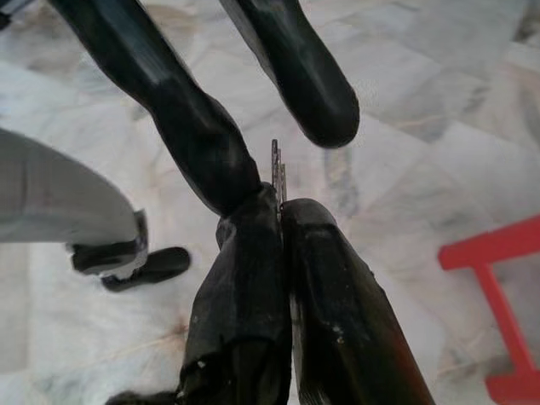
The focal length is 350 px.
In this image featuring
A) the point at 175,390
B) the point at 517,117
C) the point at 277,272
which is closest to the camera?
the point at 277,272

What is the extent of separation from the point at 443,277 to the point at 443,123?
417 millimetres

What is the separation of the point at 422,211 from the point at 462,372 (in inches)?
13.72

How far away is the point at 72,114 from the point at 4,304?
0.490 meters

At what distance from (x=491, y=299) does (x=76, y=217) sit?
0.702 metres

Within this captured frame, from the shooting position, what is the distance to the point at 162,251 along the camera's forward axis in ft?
2.463

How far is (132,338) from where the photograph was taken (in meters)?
0.682

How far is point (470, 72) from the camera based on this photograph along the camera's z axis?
0.989 metres

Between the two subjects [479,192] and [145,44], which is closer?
[145,44]

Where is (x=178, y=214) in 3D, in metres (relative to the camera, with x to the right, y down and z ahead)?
(-0.212, 0.027, 0.792)

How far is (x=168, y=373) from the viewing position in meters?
0.656

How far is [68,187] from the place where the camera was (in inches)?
12.00

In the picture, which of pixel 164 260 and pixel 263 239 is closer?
pixel 263 239

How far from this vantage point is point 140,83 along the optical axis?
0.279ft

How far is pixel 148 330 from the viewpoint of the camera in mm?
687

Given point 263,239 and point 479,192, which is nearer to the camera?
point 263,239

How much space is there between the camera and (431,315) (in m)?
0.733

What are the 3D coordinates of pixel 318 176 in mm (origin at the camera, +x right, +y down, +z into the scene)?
(118, -64, 843)

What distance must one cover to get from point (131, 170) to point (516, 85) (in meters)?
1.090

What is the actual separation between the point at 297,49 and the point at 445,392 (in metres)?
0.799

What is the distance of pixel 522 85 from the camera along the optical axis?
3.196 ft

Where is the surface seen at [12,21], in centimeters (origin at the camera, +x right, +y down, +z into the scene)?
(-78.7, -55.1, 103.7)

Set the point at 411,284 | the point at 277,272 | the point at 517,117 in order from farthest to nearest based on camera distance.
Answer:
1. the point at 517,117
2. the point at 411,284
3. the point at 277,272
